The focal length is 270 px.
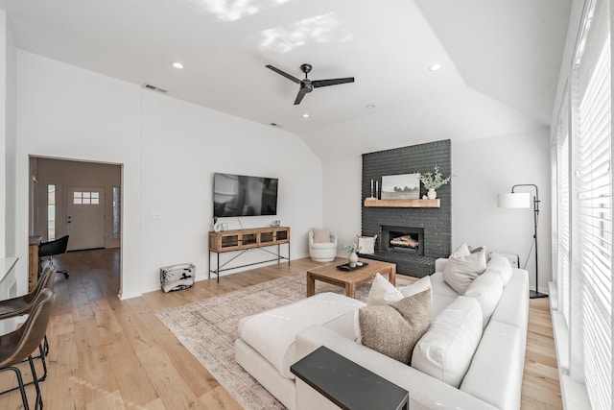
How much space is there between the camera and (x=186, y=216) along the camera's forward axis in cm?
446

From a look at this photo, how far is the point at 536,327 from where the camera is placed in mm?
2857

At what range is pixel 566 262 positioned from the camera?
7.55 ft

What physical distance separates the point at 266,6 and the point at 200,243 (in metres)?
3.67

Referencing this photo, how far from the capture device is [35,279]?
11.4 ft

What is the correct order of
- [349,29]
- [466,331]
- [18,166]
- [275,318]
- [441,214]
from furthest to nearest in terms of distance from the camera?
[441,214]
[18,166]
[349,29]
[275,318]
[466,331]

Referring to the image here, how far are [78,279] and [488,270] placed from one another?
6.06 metres

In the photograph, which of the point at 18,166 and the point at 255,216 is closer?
the point at 18,166

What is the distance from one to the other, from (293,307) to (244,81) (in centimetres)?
297

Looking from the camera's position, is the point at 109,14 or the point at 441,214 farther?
the point at 441,214

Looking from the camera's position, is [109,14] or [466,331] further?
[109,14]

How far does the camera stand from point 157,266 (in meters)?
4.10

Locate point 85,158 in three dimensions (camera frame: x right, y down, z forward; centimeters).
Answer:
(-292, -61, 350)

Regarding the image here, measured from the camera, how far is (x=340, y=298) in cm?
255

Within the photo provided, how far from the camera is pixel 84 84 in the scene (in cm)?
345

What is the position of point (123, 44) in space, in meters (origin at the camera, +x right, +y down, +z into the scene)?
(-1.97, -1.72, 2.85)

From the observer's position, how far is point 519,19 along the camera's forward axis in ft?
5.87

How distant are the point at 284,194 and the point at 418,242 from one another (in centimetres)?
301

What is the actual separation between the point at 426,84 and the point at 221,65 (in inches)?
107

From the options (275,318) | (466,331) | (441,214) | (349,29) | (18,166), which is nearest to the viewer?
(466,331)

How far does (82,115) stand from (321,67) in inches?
123

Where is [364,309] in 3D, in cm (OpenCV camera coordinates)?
(29, 53, 134)

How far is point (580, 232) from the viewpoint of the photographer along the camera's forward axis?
61.0 inches
